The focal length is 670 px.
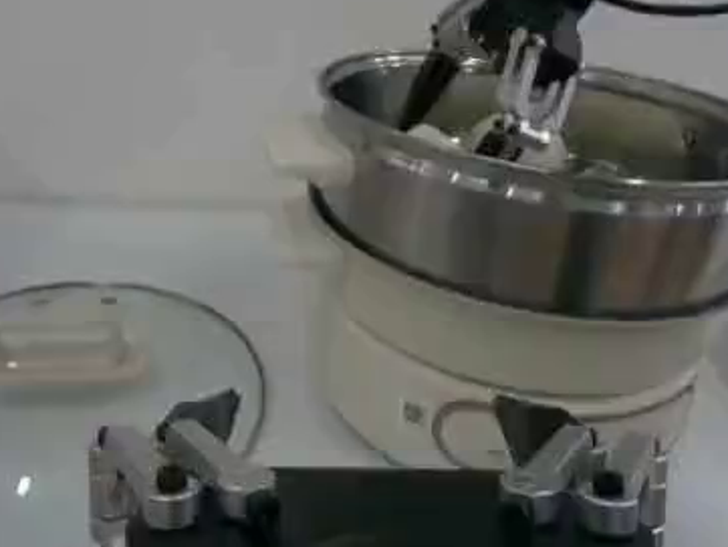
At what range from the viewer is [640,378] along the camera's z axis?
377 millimetres

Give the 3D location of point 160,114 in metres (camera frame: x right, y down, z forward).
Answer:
(-0.218, -0.170, 0.695)

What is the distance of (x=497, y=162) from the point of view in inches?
11.98

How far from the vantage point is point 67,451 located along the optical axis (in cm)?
42.5

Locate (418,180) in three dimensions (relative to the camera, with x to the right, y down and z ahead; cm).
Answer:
(2.7, -4.6, 32.8)

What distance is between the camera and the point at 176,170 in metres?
0.730

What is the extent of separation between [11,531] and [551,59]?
392 mm

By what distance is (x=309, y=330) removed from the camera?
0.565m

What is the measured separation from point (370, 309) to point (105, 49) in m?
0.441

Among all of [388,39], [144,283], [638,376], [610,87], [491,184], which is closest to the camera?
[491,184]

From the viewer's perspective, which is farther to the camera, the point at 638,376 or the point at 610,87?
the point at 610,87

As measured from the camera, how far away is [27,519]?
1.244ft

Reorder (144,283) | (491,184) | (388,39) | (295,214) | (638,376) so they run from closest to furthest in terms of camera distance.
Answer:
(491,184) < (638,376) < (295,214) < (144,283) < (388,39)

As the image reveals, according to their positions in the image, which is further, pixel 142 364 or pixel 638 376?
pixel 142 364

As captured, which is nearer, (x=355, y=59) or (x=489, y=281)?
(x=489, y=281)

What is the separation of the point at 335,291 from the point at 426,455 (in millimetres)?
116

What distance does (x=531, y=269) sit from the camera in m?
0.325

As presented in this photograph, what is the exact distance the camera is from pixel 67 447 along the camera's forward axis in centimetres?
42.9

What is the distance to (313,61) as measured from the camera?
687 millimetres

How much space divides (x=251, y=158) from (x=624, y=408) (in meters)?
0.486

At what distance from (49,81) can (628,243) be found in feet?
1.958

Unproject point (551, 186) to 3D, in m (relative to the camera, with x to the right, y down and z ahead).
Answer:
(0.084, -0.039, 0.300)

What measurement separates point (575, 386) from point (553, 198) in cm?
12.0
